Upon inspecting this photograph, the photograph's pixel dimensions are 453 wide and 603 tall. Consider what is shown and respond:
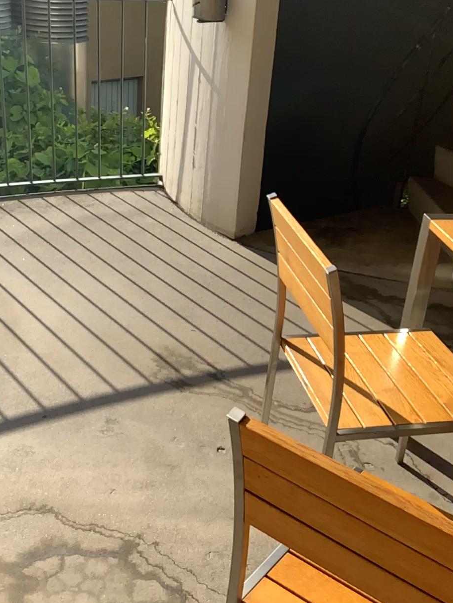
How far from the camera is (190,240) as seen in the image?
12.6 ft

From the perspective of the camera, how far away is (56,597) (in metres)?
1.85

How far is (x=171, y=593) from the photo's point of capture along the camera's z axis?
189cm

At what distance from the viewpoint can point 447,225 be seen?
7.19 feet

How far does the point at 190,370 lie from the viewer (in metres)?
2.81

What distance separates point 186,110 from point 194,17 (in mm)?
467

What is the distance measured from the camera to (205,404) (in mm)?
2635

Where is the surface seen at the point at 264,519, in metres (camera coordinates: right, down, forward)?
(0.06, 0.32, 1.18)

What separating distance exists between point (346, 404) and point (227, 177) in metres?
2.14

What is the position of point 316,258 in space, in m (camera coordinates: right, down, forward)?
(0.22, -0.11, 1.99)

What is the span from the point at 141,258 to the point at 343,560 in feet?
8.56

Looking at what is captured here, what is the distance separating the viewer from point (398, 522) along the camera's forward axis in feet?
3.26

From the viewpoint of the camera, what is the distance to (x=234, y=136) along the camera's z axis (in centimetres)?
373

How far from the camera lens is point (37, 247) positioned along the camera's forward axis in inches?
142

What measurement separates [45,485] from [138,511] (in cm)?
28

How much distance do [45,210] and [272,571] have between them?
297cm

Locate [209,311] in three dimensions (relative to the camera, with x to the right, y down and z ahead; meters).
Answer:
(-0.07, 0.04, 3.21)
